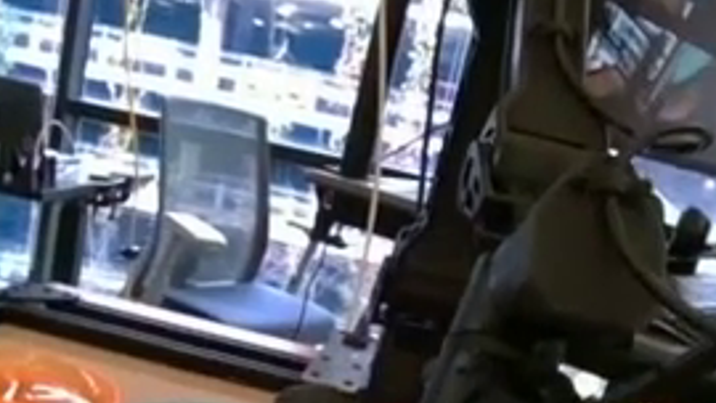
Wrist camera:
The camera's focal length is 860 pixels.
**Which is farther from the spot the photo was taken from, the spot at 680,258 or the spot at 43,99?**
The spot at 43,99

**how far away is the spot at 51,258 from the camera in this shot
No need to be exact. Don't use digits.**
Two hundred thirty-six centimetres

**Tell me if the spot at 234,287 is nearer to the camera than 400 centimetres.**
Yes

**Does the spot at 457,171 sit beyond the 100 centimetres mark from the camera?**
No

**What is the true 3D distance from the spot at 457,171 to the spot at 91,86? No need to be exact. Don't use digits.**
Two hundred eighty-four centimetres

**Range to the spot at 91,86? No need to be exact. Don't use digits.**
Three hundred twenty-nine centimetres

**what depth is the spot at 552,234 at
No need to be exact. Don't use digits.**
Thirty-five centimetres

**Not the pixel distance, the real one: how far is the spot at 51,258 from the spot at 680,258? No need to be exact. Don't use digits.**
One hundred seventy-one centimetres

